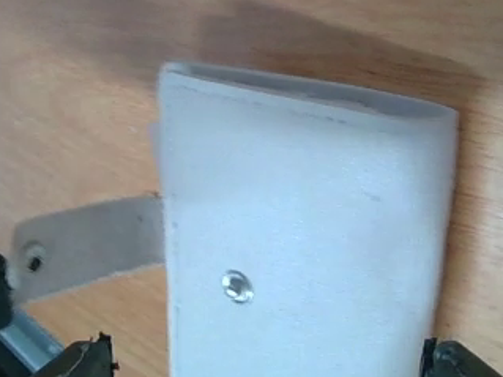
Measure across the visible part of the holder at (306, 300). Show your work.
True span ≈ 9.7 cm
Edge pixels: (14, 244), (434, 309)
Apparent span = √((434 - 14)² + (309 - 244)²) = 425 px
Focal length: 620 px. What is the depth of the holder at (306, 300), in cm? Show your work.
Distance from the camera = focal length × true span / apparent span = 620 × 9.7 / 425 = 14.2 cm
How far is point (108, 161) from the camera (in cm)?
24.1
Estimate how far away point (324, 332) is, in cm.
14.6
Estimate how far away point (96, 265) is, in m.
0.161
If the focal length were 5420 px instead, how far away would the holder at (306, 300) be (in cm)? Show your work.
Distance from the camera = focal length × true span / apparent span = 5420 × 9.7 / 425 = 123.7 cm
